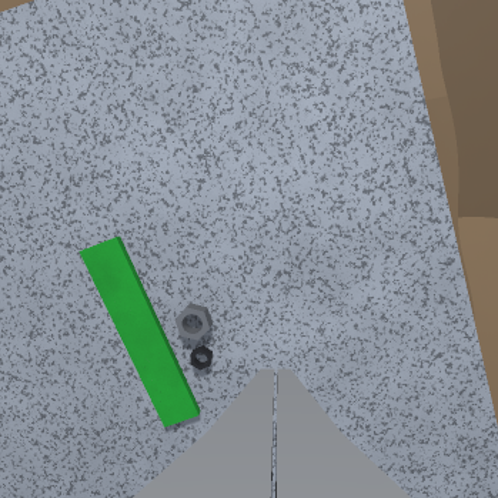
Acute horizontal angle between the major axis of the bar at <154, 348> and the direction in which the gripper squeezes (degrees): 68
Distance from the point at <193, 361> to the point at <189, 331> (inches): 0.8
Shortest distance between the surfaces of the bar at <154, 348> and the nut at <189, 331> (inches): 0.5
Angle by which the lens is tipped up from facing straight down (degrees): 10
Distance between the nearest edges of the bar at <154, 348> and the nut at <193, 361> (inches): 0.4
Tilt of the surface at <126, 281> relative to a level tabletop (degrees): 1
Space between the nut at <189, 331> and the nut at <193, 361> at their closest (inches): 0.3
